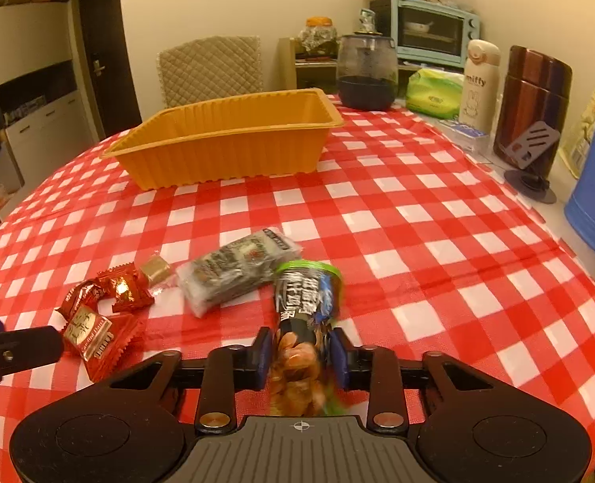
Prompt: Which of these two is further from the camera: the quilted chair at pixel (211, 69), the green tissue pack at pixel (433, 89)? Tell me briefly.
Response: The quilted chair lies farther out.

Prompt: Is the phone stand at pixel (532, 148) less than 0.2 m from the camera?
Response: Nope

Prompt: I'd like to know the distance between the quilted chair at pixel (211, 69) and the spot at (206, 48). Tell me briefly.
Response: My estimate is 0.099 m.

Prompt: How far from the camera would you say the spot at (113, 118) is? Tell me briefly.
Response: 2.558 m, roughly.

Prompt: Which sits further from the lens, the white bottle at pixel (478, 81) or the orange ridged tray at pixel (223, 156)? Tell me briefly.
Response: The white bottle, by depth.

